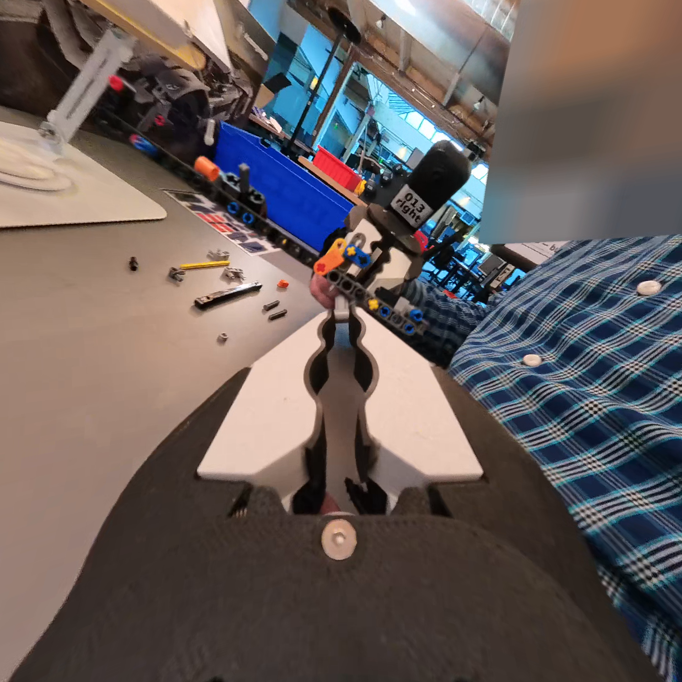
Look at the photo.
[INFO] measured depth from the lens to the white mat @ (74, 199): 11 inches
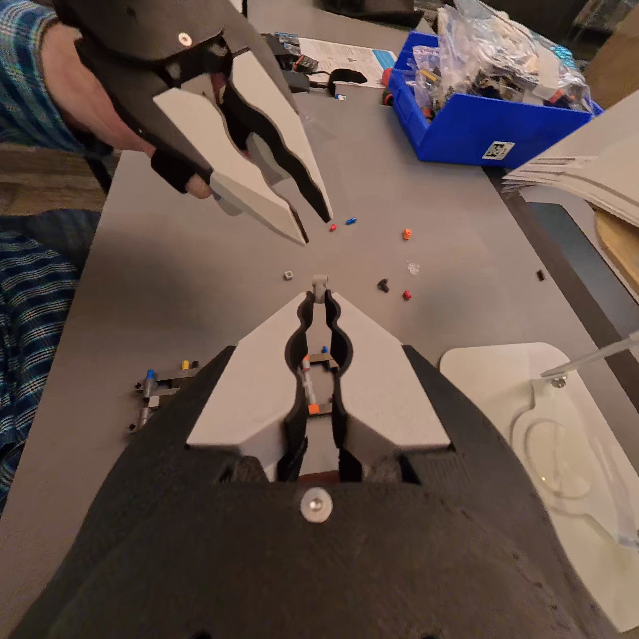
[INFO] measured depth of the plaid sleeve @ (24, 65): 6 inches
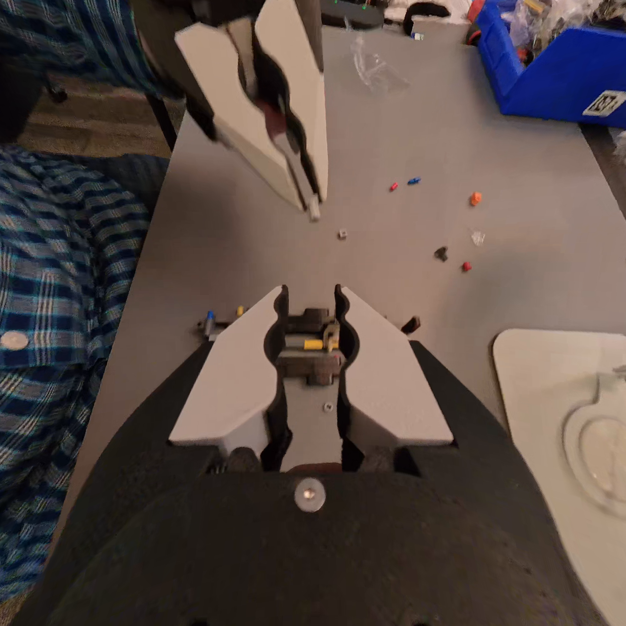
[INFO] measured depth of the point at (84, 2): 7 inches
